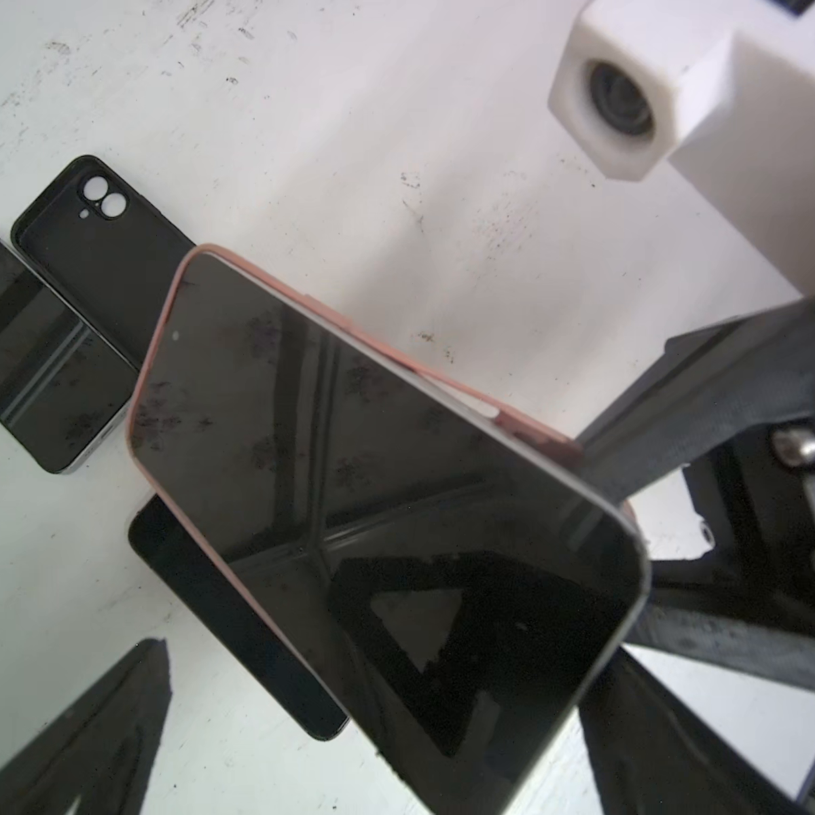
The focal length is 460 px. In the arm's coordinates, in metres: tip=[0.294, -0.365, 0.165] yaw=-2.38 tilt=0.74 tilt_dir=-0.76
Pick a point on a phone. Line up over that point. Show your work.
Phone: pixel (2, 332)
Where the gripper would land: (372, 666)
Gap right in the image ≈ -0.225 m
Gap up in the image ≈ 0.136 m
Image right, in the arm's axes = (cos(yaw), sin(yaw)) = (cos(-2.38), sin(-2.38)) = (-0.724, -0.690)
Image up, in the arm's axes = (-sin(yaw), cos(yaw)) = (0.690, -0.724)
Move = gap right × image right + gap up × image up = -0.225 × (-0.724, -0.690) + 0.136 × (0.690, -0.724) = (0.257, 0.057) m
New position = tip + move = (0.294, -0.365) + (0.257, 0.057) = (0.551, -0.308) m
Length of the move = √(0.257² + 0.057²) = 0.263 m
Already lined up (within 0.02 m)? 0.263 ≥ 0.02, so no
